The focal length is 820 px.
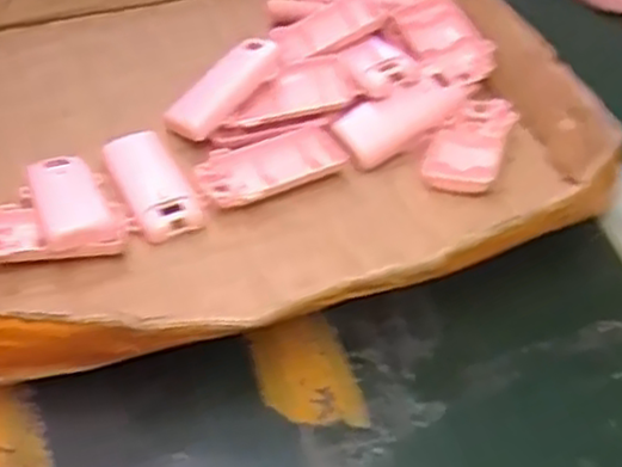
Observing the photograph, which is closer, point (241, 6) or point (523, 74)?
point (523, 74)

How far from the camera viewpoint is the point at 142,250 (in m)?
0.499

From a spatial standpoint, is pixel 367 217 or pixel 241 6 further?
pixel 241 6

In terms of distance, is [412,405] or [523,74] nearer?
[412,405]

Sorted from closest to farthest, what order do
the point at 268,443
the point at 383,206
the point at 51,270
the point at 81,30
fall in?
the point at 268,443 < the point at 51,270 < the point at 383,206 < the point at 81,30

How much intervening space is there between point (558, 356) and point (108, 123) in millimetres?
322

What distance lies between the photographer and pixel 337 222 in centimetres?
52.1

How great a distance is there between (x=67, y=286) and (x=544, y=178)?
0.305 metres

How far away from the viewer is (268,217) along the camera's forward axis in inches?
20.59

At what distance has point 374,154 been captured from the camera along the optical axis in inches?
22.04

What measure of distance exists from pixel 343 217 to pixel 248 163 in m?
0.072

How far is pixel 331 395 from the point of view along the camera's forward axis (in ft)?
1.477

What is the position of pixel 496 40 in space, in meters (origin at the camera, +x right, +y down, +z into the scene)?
(0.129, -0.135, 0.584)

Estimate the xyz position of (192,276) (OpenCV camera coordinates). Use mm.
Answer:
(-71, 26, 489)

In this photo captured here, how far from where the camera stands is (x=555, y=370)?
469 mm

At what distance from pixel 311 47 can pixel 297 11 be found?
0.113 feet

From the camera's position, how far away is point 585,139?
0.503 metres

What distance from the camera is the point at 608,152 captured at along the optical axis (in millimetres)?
483

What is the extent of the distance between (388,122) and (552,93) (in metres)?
0.108

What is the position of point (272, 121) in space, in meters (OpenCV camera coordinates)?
(-0.026, -0.076, 0.556)

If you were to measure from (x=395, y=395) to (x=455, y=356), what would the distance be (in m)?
0.047

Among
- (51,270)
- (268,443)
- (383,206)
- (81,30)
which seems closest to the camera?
(268,443)

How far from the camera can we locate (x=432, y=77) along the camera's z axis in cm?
57.3
